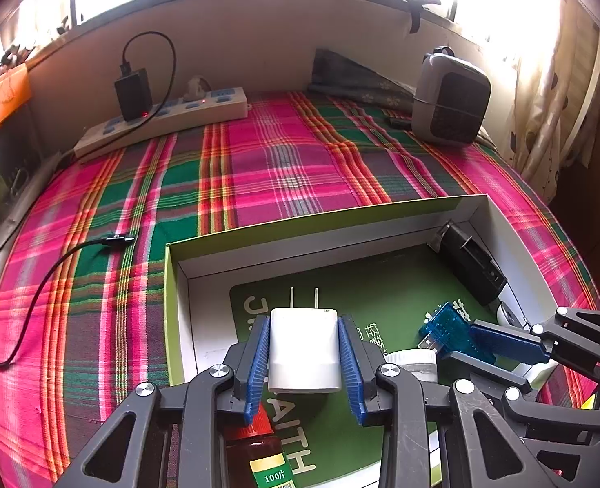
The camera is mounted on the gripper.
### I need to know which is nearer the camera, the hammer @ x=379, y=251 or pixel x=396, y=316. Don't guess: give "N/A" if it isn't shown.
N/A

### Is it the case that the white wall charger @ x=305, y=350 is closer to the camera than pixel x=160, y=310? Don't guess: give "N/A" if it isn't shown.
Yes.

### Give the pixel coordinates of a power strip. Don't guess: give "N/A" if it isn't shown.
x=164, y=119

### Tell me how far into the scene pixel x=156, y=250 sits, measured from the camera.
15.7 cm.

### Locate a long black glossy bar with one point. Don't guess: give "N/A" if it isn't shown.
N/A

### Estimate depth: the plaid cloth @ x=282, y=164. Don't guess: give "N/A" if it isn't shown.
22.4 cm.

